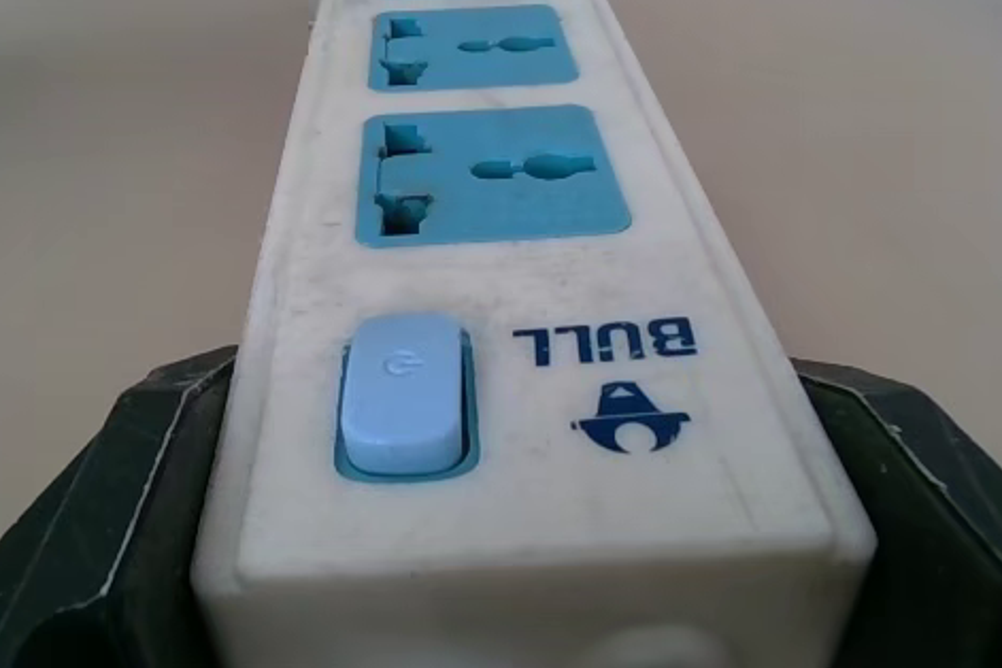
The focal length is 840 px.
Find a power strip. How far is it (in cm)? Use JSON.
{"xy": [488, 209], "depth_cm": 10.3}
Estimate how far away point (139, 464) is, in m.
0.07
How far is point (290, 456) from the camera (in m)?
0.07
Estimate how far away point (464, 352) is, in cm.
8.0
